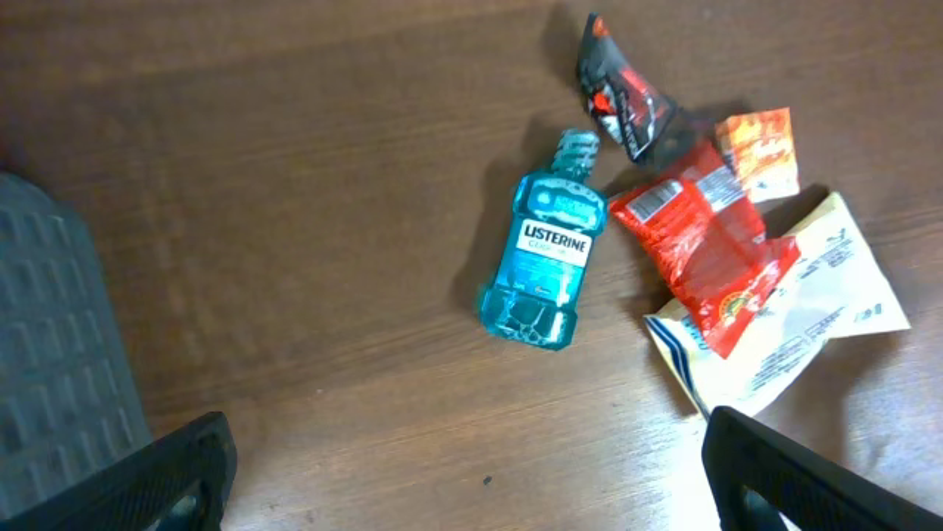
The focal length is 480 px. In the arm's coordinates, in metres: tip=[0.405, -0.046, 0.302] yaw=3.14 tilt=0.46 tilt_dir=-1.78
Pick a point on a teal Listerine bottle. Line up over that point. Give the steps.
Teal Listerine bottle: at (532, 294)
Spot straight below the gripper: (433, 303)
Error right in the picture ≈ 0.077 m
Error up in the picture ≈ 0.010 m
Picture right, in the arm's axes = (cos(yaw), sin(yaw)) = (cos(3.14), sin(3.14)) = (-1.000, 0.002)
Picture up, in the arm's axes = (-sin(yaw), cos(yaw)) = (-0.002, -1.000)
Move = error right × picture right + error up × picture up = 0.077 × (-1.000, 0.002) + 0.010 × (-0.002, -1.000) = (-0.077, -0.010) m
Goal = tip + move = (0.405, -0.046) + (-0.077, -0.010) = (0.328, -0.056) m
Distance to move = √((-0.077)² + (-0.010)²) = 0.078 m
Lined up before the move (within 0.02 m)? 0.078 ≥ 0.02, so no
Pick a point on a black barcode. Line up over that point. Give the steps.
Black barcode: at (663, 192)
Spot straight below the gripper: (433, 303)
Error right in the picture ≈ 0.186 m
Error up in the picture ≈ 0.093 m
Picture right, in the arm's axes = (cos(yaw), sin(yaw)) = (cos(3.14), sin(3.14)) = (-1.000, 0.002)
Picture up, in the arm's axes = (-sin(yaw), cos(yaw)) = (-0.002, -1.000)
Move = error right × picture right + error up × picture up = 0.186 × (-1.000, 0.002) + 0.093 × (-0.002, -1.000) = (-0.186, -0.093) m
Goal = tip + move = (0.405, -0.046) + (-0.186, -0.093) = (0.219, -0.139) m
Distance to move = √((-0.186)² + (-0.093)²) = 0.208 m
Lined up before the move (within 0.02 m)? 0.208 ≥ 0.02, so no
